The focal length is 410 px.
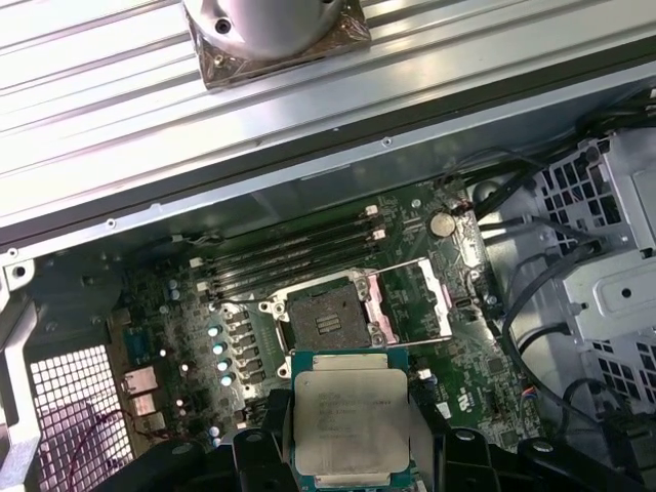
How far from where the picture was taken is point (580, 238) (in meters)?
0.298

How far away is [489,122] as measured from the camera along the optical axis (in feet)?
0.639

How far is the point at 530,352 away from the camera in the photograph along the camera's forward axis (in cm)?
34.1

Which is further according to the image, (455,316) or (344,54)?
(344,54)

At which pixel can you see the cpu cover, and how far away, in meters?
[417,297], 0.335 meters

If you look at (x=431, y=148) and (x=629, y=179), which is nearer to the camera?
(x=431, y=148)

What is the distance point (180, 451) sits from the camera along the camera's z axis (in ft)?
0.332

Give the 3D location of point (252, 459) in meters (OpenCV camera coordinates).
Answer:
(-0.018, 0.051, 0.099)

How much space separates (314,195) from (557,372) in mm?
254

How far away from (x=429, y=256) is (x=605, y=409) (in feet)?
0.648

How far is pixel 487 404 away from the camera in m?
0.327

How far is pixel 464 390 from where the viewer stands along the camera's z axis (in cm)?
32.9

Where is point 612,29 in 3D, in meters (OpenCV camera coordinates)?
(0.253, -0.195, 0.355)

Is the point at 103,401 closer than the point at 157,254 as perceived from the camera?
Yes

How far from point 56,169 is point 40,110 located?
58 millimetres

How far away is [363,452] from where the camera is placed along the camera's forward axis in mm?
151

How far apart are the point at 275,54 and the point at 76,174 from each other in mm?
210

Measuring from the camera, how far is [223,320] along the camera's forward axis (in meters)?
0.337
